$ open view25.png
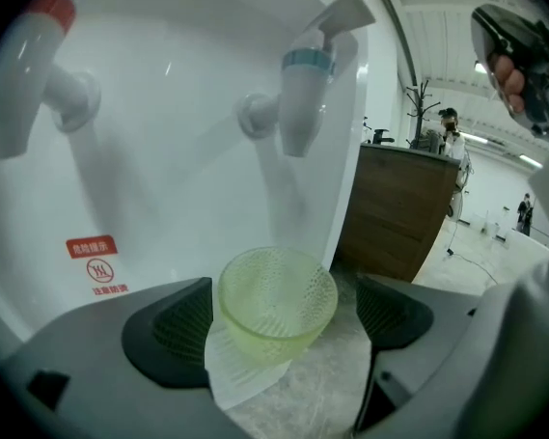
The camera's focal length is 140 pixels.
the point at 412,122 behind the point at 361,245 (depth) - 45.0 in.
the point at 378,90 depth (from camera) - 25.7 in.
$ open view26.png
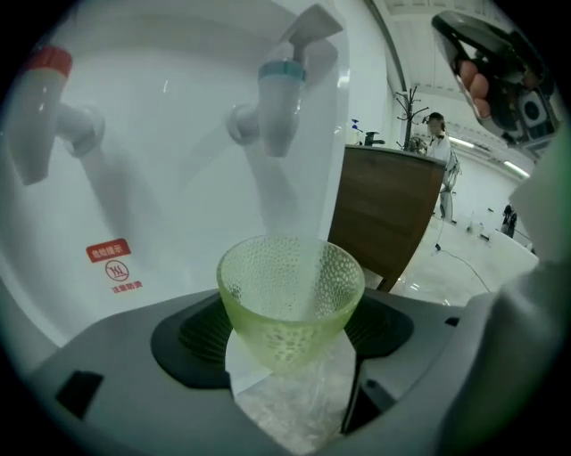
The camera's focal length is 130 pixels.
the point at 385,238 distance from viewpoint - 20.7 in.
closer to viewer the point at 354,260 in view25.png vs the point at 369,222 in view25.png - The point at 369,222 in view25.png.
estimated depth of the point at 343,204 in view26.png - 25.2 in.
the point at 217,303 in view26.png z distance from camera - 2.6 in.
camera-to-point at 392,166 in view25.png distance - 16.6 in.
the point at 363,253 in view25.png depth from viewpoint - 24.2 in.
